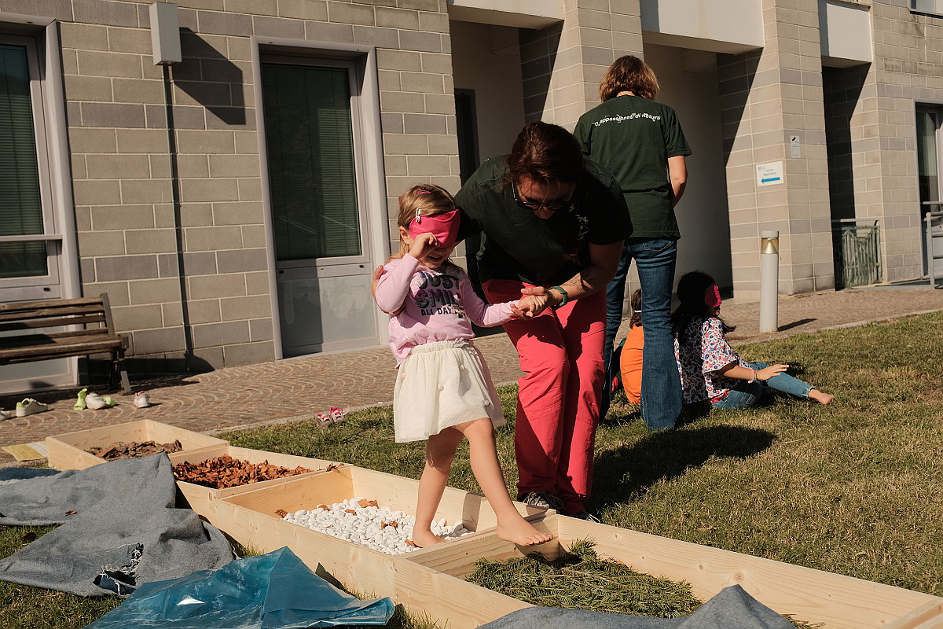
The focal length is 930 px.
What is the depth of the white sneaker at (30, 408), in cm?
792.2
